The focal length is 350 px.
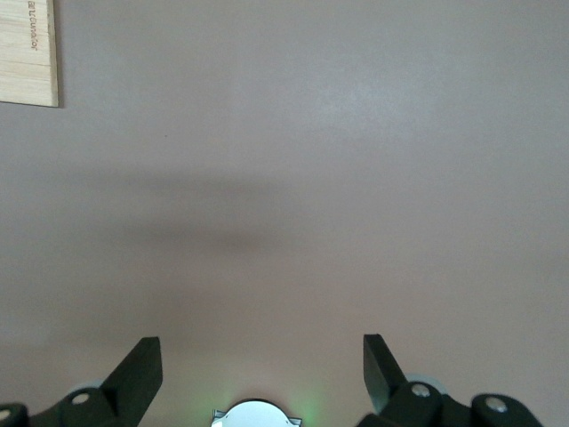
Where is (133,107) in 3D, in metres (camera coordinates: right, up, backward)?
(-0.259, 0.182, -0.579)

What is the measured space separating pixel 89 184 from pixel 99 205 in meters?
0.04

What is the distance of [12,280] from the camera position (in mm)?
655

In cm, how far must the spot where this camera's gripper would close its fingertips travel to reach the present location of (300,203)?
45.4

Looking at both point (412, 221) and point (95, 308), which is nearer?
point (412, 221)

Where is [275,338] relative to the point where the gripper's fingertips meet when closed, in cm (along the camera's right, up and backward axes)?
(-1.2, -18.1, -50.7)

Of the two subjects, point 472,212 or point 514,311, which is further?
point 514,311

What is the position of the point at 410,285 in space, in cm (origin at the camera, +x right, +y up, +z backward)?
(23.1, -13.1, -64.0)

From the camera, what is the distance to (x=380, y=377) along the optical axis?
12.3cm

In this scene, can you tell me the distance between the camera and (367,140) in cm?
58.2

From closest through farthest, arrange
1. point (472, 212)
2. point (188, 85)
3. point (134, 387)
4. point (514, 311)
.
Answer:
point (134, 387), point (188, 85), point (472, 212), point (514, 311)

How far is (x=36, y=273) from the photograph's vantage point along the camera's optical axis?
0.65 metres

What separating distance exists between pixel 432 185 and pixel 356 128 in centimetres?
16.6

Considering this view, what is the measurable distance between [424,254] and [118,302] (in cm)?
58.5

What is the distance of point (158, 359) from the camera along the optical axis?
0.15 m

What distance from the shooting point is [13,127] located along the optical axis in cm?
59.0

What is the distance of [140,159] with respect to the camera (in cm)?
59.9

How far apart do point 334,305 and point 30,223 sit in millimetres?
585

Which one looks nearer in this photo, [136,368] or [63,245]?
[136,368]

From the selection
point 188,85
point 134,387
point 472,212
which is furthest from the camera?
point 472,212

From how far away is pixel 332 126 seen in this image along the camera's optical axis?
22.78 inches

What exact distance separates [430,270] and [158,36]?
2.035 ft

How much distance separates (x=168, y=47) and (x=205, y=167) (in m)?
0.20

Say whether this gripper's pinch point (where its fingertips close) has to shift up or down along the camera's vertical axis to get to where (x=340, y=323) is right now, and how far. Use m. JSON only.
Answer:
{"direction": "down", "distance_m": 0.149}

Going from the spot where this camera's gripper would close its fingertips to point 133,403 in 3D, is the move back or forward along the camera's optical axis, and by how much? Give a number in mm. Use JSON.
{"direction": "back", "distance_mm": 41}

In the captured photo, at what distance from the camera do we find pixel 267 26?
54.6cm

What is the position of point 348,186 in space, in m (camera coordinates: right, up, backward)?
(0.109, 0.050, -0.601)
